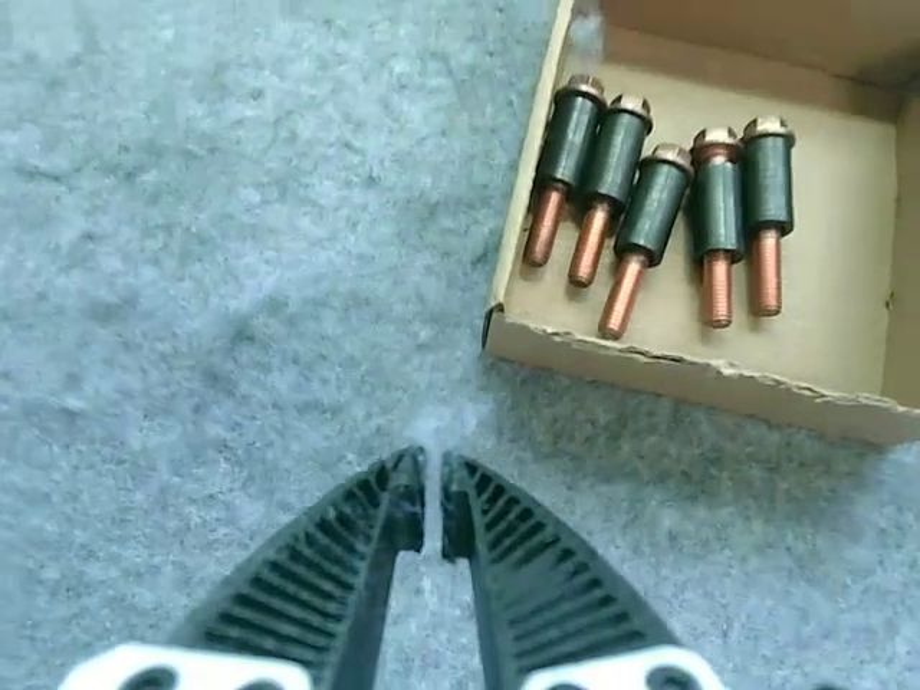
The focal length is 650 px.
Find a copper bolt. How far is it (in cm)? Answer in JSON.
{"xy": [585, 258], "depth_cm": 23.3}
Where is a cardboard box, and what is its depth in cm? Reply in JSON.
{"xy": [831, 367], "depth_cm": 23.7}
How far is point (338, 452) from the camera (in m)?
0.223
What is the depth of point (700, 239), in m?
0.237
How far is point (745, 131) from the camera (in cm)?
24.8
